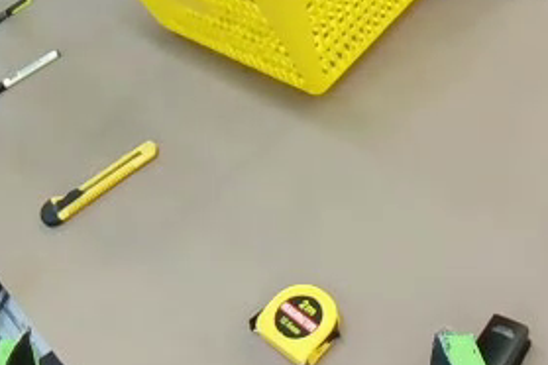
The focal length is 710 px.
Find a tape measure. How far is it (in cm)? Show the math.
Pixel: (297, 322)
Opposite edges: (277, 349), (324, 292)
Span in pixels = √((324 - 277)² + (349 - 292)²) = 74 px
Real span ≈ 5.8 cm
Distance = focal length × real span / span in pixels = 710 × 5.8 / 74 = 55.6 cm
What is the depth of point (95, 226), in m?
0.71
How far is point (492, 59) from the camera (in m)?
0.66
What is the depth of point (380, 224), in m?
0.59
